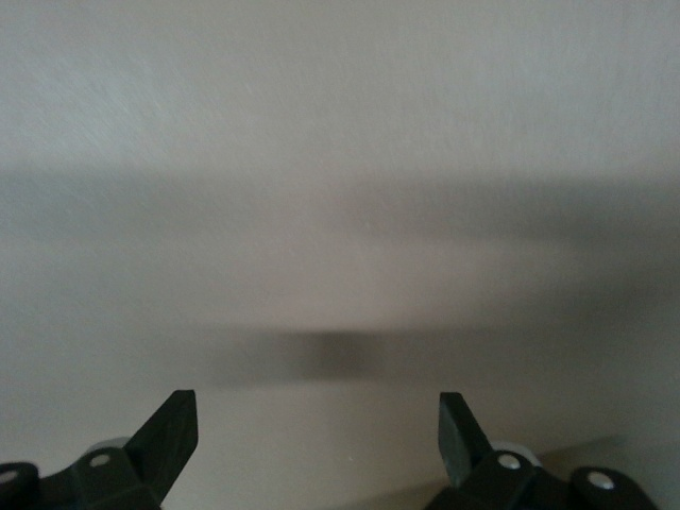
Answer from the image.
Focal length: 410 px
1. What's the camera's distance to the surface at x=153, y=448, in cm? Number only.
11.9
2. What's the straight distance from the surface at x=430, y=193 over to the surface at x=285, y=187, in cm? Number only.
7.1
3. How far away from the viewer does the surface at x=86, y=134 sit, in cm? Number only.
18.8
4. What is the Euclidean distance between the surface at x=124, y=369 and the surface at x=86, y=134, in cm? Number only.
12.0
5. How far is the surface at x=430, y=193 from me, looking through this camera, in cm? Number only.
20.1
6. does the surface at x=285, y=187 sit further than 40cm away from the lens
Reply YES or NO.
NO.
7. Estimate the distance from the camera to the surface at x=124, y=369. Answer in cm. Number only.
21.7
